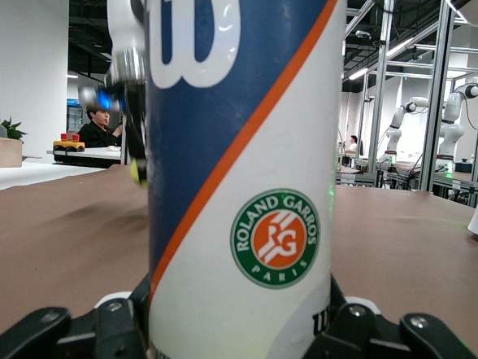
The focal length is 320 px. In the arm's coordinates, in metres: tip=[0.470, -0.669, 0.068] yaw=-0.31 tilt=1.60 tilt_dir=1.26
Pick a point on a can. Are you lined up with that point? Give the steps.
Can: pixel (244, 155)
Going straight down, the gripper lands: below the picture
Offset right in the picture ≈ 0.000 m
Offset up in the picture ≈ -0.077 m (as if seen from straight overhead; perspective puts the point's pixel above the landing spot)
Picture right, in the arm's axes = (cos(yaw), sin(yaw)) = (cos(-0.31), sin(-0.31)) = (0.952, -0.305)
Picture up, in the arm's axes = (-sin(yaw), cos(yaw)) = (0.305, 0.952)
Move = offset right * picture right + offset up * picture up = 0.000 * (0.952, -0.305) + (-0.077) * (0.305, 0.952) = (-0.023, -0.073) m
Goal = tip + move = (0.470, -0.669) + (-0.023, -0.073) = (0.447, -0.742) m
Distance to move = sqrt((-0.023)^2 + (-0.073)^2) = 0.077 m
Lined up (within 0.02 m)? 0.077 >= 0.02, so no
